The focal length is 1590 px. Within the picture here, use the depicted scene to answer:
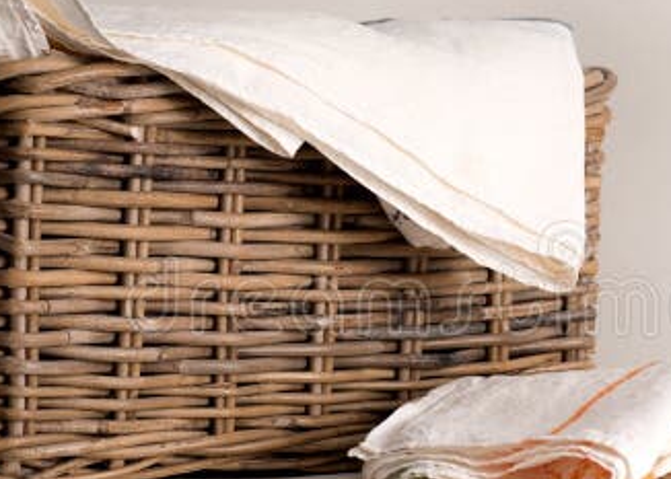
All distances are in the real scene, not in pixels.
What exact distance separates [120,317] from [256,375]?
80 millimetres

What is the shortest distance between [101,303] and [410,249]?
0.56ft

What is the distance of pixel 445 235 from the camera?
2.63ft

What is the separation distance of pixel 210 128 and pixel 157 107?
1.2 inches

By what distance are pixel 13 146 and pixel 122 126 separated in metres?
0.05

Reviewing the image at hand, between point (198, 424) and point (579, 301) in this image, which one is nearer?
point (198, 424)

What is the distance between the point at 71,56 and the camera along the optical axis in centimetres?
75

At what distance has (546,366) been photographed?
0.93 m

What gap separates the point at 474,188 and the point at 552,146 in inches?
2.3

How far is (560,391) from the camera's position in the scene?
31.1 inches

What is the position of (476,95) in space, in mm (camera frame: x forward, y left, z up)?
(807, -72, 73)

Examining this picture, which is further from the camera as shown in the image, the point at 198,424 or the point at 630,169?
the point at 630,169

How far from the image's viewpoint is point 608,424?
717 millimetres

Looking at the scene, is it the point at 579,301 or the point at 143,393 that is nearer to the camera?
the point at 143,393

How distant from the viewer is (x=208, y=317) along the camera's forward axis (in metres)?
0.79

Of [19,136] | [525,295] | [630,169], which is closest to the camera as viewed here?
[19,136]

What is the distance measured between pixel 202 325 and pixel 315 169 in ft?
0.32

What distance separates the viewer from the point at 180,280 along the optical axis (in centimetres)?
78

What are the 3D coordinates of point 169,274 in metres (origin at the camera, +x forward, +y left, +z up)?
(0.78, 0.08, -0.02)

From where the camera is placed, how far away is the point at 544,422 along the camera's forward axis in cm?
75

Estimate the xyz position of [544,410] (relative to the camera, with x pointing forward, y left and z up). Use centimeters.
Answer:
(77, -10, -8)

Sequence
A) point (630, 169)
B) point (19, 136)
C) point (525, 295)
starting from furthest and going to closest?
point (630, 169) → point (525, 295) → point (19, 136)

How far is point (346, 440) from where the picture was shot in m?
0.84
